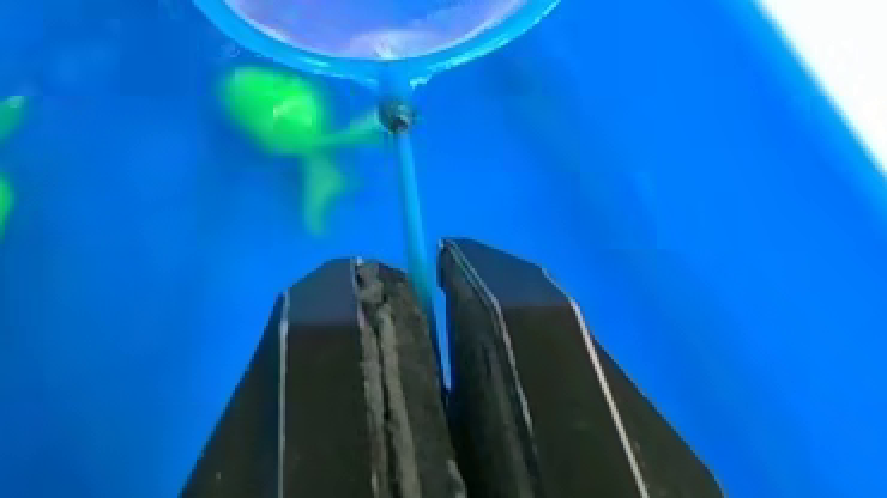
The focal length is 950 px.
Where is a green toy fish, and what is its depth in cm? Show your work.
Location: (279, 108)
Edges: (220, 95), (344, 173)
Apparent size = sqrt((344 - 220)^2 + (173 - 95)^2) = 146 px
Actual size: about 3.2 cm
Depth = focal length * actual size / apparent size = 950 * 3.2 / 146 = 20.8 cm
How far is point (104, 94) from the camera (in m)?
0.210
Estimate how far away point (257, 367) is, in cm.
7.0
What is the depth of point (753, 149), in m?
0.193
